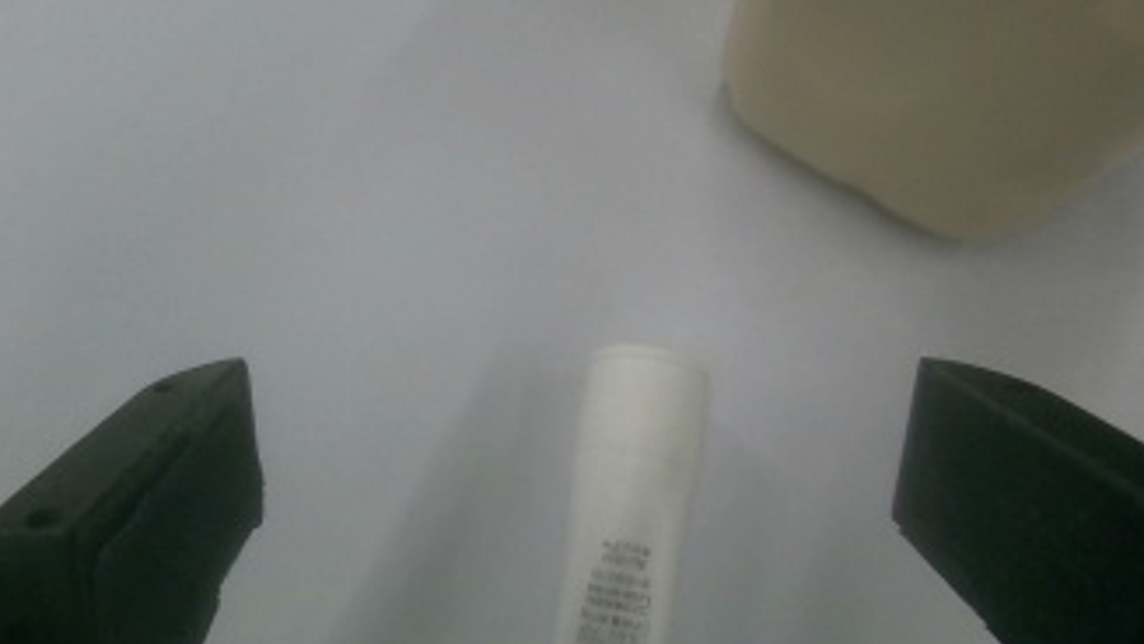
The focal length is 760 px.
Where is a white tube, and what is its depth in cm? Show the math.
Position in the image: (641, 428)
Opposite edges: (569, 553), (673, 567)
Span in pixels = sqrt((673 - 569)**2 + (567 - 553)**2) = 105 px
True span ~ 1.9 cm
Distance = focal length * true span / span in pixels = 760 * 1.9 / 105 = 13.8 cm
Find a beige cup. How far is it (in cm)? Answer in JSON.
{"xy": [960, 57], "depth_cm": 13.0}
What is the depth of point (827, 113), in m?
0.159
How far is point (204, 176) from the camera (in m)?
0.186
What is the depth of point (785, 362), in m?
0.169
